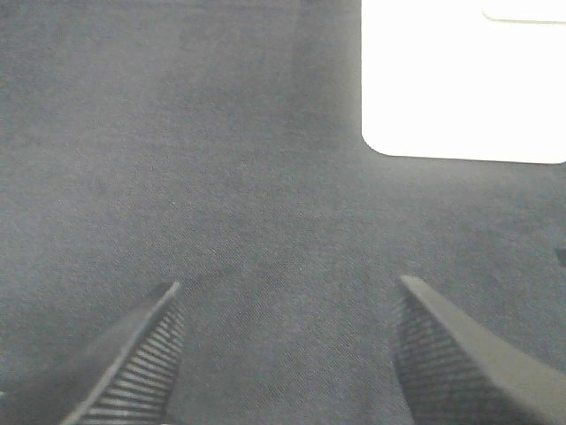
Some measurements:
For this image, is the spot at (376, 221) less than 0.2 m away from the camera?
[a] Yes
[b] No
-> [b] No
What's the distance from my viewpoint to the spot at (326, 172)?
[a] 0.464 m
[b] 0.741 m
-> [a] 0.464 m
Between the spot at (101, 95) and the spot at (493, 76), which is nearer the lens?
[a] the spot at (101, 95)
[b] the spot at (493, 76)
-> [b] the spot at (493, 76)
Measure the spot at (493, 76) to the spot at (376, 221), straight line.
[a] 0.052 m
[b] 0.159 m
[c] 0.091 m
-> [b] 0.159 m
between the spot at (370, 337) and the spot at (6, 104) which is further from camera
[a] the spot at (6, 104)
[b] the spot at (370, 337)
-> [a] the spot at (6, 104)
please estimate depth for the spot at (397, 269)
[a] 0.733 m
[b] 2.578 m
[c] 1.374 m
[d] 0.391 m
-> [d] 0.391 m
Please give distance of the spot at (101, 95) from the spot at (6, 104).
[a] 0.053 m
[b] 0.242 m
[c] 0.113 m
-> [c] 0.113 m
